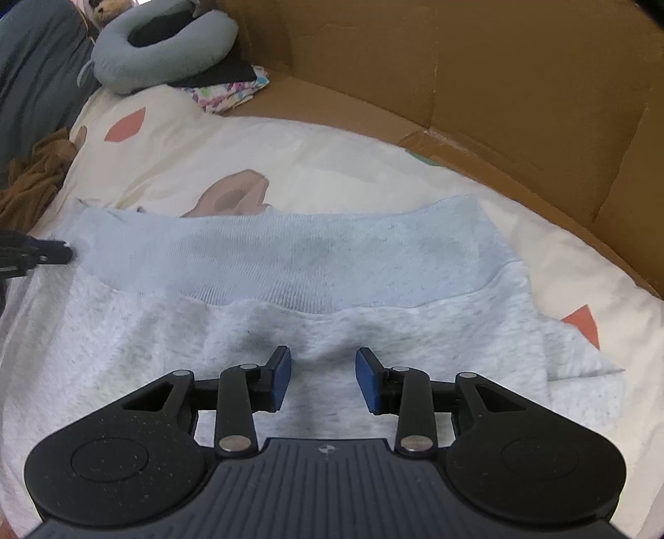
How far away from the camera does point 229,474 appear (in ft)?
0.15

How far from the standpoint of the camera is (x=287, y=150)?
0.28m

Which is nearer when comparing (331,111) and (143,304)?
(143,304)

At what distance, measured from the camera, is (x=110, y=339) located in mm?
185

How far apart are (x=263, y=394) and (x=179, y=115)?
43.0 cm

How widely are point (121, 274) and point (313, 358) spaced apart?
0.650 ft

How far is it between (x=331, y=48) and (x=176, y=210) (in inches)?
12.32

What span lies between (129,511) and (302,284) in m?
0.16

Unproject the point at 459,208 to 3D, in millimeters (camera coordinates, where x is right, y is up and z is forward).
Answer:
(82, 48, 182)

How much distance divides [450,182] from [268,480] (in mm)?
258

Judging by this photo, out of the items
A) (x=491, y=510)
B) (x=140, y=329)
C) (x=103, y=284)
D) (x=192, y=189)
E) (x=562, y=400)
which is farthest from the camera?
(x=192, y=189)

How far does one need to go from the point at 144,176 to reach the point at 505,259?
14.43 inches

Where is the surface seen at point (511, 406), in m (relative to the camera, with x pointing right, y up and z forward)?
(0.050, -0.034, 0.069)

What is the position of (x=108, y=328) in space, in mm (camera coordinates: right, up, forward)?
(-173, -36, 194)

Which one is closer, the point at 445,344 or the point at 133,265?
the point at 445,344

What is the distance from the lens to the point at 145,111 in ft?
1.13

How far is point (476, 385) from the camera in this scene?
8.2 cm

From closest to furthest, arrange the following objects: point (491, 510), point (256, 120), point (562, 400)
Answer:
1. point (491, 510)
2. point (562, 400)
3. point (256, 120)

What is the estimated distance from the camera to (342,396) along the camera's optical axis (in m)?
0.14

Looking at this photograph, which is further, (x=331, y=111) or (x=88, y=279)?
(x=331, y=111)

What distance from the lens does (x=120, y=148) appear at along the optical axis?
332mm

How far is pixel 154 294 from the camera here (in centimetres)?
20.0

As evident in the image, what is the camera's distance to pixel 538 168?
0.754 feet
